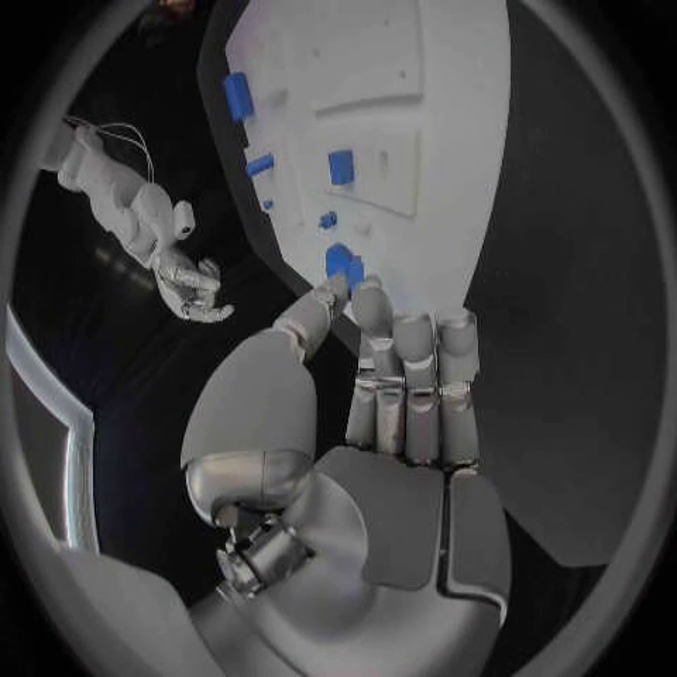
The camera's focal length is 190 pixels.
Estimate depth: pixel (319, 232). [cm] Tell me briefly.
Close to 24.3 cm.
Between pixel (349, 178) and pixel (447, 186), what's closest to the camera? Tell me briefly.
Pixel (447, 186) is closest.
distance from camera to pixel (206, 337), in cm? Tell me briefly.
88.3 cm from the camera.
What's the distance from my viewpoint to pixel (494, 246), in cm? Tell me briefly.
The depth is 10.0 cm.
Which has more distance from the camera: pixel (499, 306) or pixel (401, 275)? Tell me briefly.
Pixel (401, 275) is further away.
